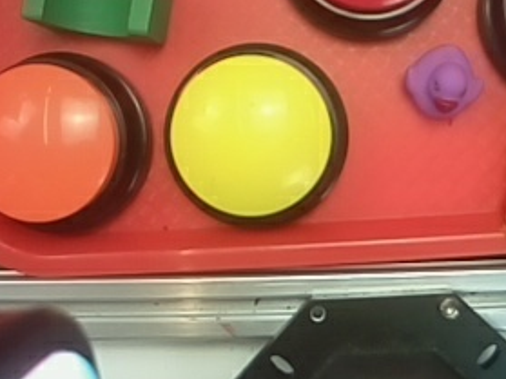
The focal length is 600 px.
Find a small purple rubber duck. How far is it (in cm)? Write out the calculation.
Pixel: (445, 86)
Edge pixels: (413, 102), (471, 64)
Span in pixels = sqrt((471 - 413)**2 + (102 - 64)**2) = 69 px
Real span ~ 3.1 cm
Depth = focal length * real span / span in pixels = 600 * 3.1 / 69 = 27.0 cm
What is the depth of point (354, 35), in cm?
28.5
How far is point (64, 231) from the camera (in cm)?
27.6
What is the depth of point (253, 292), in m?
0.28
